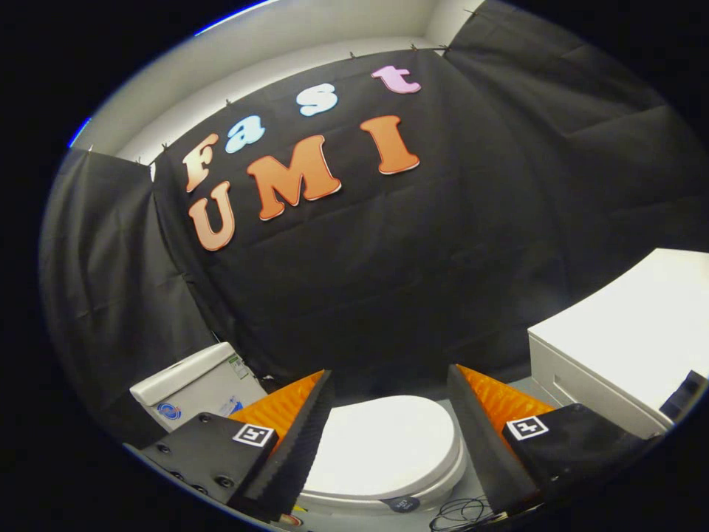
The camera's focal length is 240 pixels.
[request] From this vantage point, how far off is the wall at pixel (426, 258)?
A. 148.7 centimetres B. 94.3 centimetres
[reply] B.
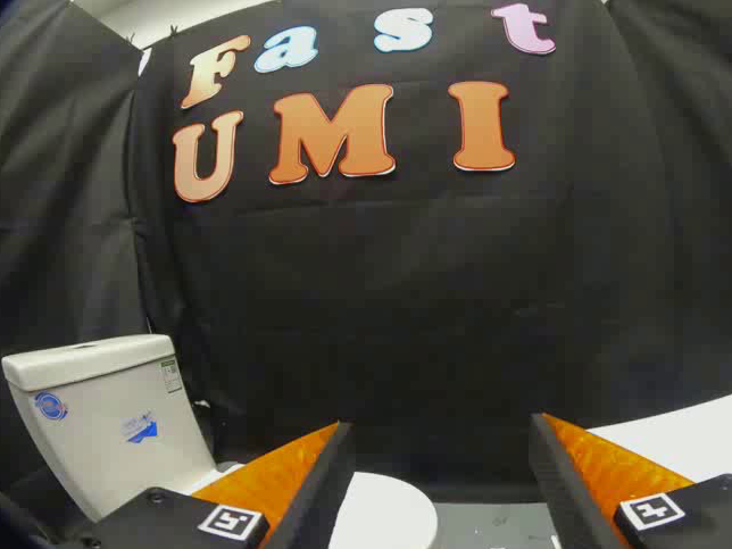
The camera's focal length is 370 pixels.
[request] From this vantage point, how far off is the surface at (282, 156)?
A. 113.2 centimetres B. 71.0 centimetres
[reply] A.
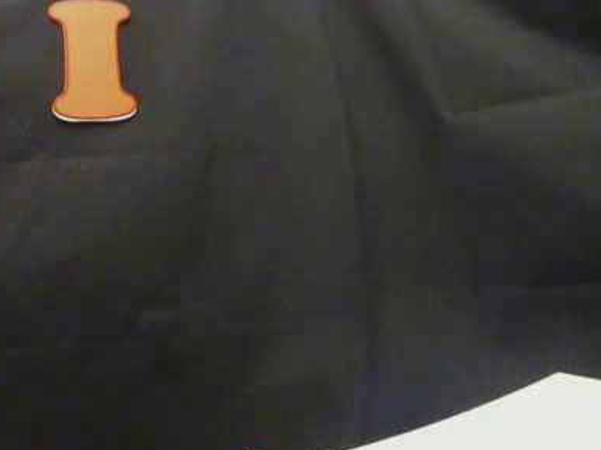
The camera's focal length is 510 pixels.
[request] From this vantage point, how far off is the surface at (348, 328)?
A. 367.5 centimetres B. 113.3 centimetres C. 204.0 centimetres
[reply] B.
